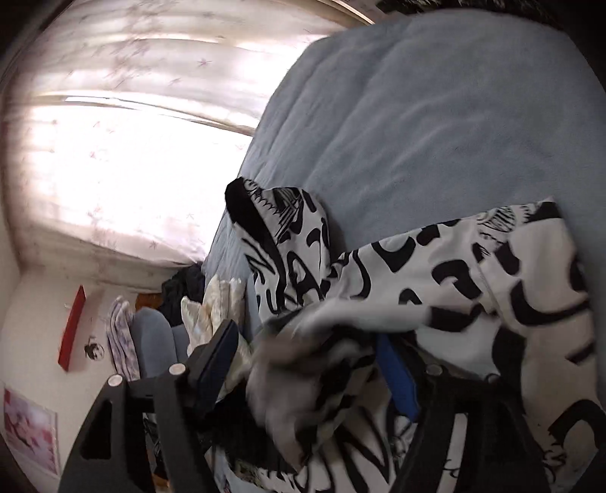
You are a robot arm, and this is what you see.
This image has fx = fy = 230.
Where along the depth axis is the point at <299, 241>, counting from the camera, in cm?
37.6cm
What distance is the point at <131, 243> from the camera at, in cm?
125.6cm
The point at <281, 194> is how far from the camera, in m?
0.387m
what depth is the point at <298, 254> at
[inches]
15.0in
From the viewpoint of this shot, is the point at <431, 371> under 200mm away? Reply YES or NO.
YES
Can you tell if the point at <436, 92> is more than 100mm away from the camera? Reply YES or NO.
YES
